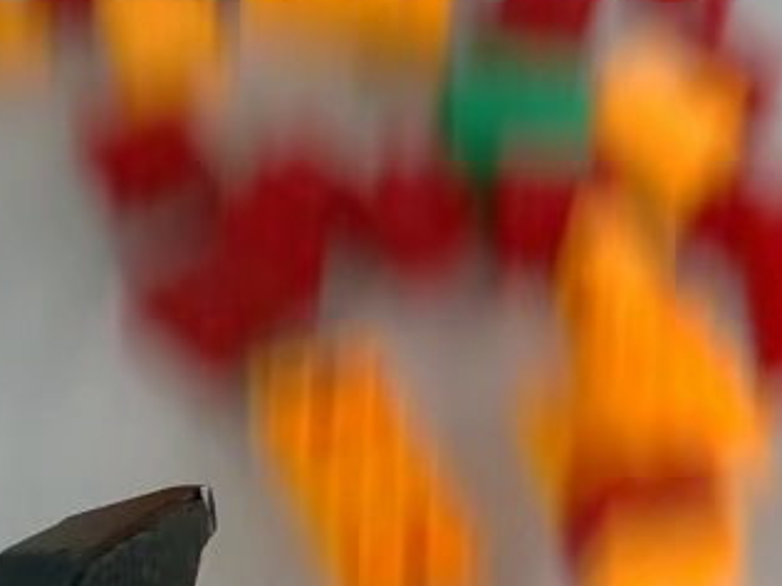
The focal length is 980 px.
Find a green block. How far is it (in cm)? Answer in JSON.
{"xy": [530, 117], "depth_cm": 26.5}
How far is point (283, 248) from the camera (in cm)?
23.7
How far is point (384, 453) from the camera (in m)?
0.206
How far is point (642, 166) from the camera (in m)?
0.264
